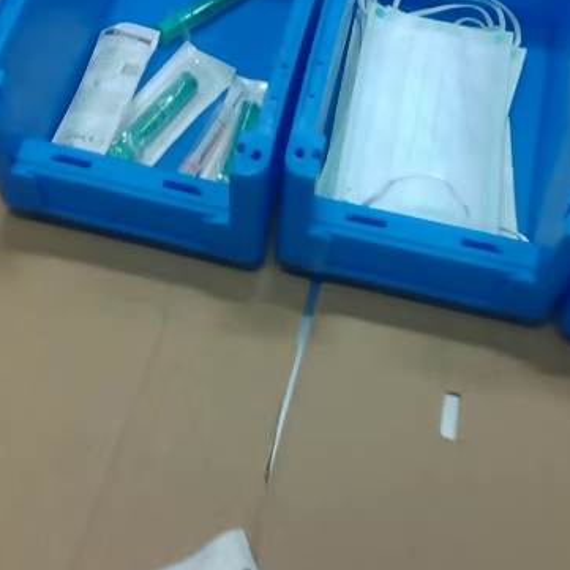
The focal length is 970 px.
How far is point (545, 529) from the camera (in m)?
0.461
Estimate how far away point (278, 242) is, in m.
0.516
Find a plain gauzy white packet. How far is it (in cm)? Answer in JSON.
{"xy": [123, 49], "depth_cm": 59.7}
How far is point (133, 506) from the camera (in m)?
0.450
